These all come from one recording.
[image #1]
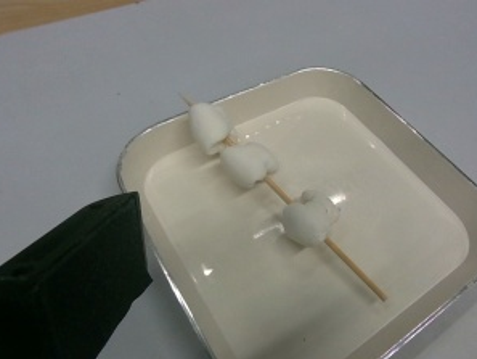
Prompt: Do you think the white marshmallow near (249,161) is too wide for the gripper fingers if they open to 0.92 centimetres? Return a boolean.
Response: true

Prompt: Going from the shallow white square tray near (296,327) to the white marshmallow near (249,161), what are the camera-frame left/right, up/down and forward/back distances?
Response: 2.2 centimetres left, then 7.3 centimetres up, then 2.7 centimetres forward

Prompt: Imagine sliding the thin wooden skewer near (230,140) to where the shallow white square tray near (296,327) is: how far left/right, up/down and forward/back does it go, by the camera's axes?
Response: 3.3 centimetres right, then 8.5 centimetres down, then 3.6 centimetres back

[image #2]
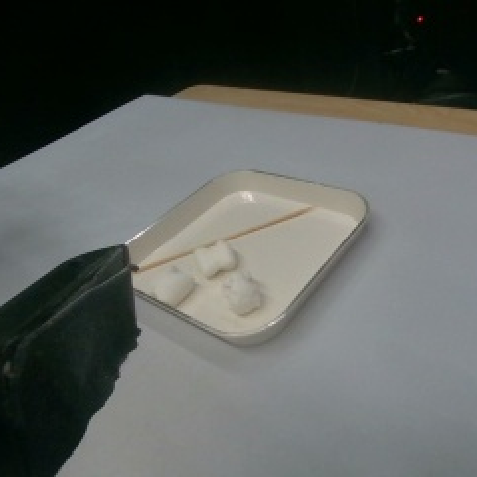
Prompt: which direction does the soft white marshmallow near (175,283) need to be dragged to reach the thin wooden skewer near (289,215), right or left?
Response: right

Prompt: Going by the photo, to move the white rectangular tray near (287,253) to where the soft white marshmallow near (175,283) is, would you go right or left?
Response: left

